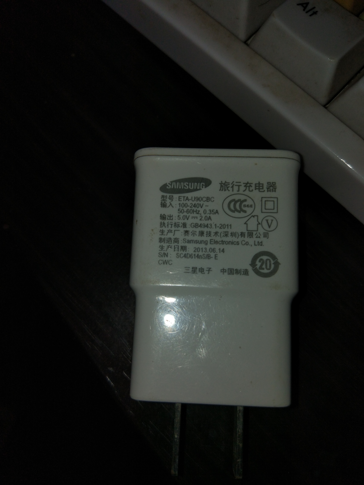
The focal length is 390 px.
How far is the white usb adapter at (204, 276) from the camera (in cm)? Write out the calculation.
Edge pixels: (216, 149), (212, 404)
Real size: about 5.6 cm
Apparent size = sqrt((216 - 212)^2 + (404 - 149)^2) = 255 px
Depth = focal length * real size / apparent size = 390 * 5.6 / 255 = 8.6 cm
